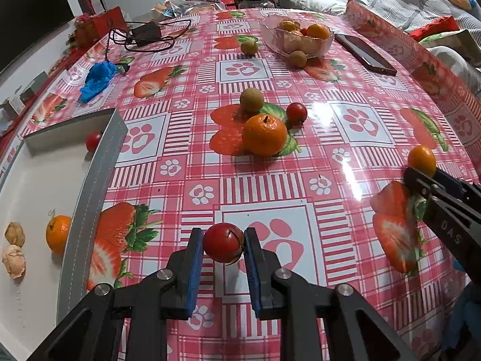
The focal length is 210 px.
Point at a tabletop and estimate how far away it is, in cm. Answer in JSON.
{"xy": [262, 188], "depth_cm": 16.3}
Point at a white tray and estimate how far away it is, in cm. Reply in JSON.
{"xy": [92, 168], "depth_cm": 15.6}
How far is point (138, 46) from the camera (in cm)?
40.1
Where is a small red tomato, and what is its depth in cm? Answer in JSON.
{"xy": [223, 242], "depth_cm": 10.5}
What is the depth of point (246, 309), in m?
0.117
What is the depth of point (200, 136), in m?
0.200
